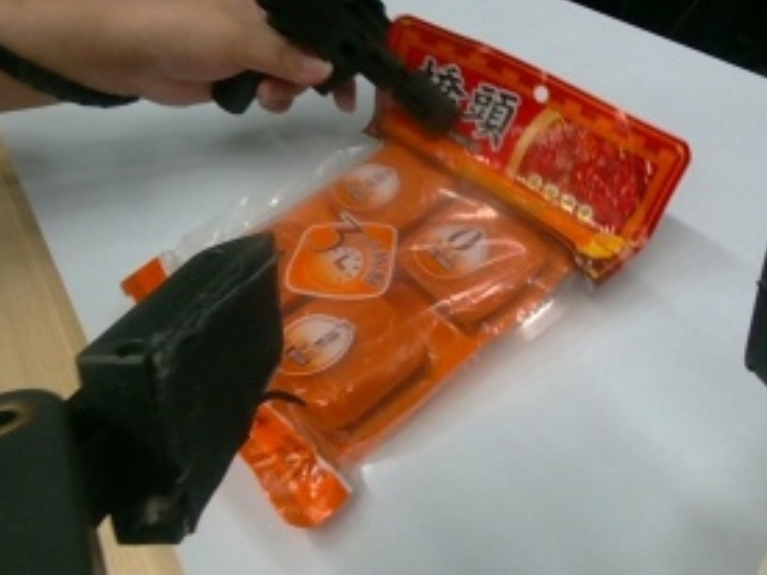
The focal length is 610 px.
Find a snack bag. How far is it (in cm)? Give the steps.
Location: (437, 243)
Endpoints: (272, 500), (555, 81)
Span in pixels = √((555 − 272)² + (500 − 81)²) = 506 px
Actual span ≈ 23.8 cm
Distance = focal length × actual span / span in pixels = 610 × 23.8 / 506 = 28.7 cm
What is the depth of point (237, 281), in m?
0.080
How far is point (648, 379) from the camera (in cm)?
27.3
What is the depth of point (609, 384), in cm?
27.1
